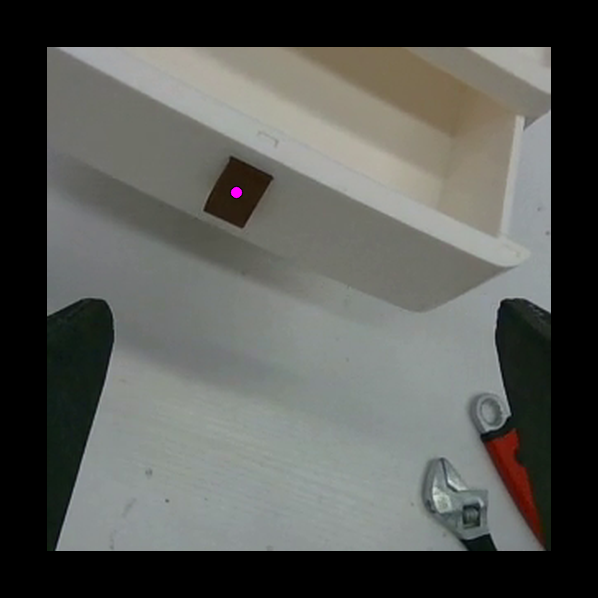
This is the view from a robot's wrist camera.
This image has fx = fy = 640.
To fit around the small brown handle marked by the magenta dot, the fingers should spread 0.8 inches.
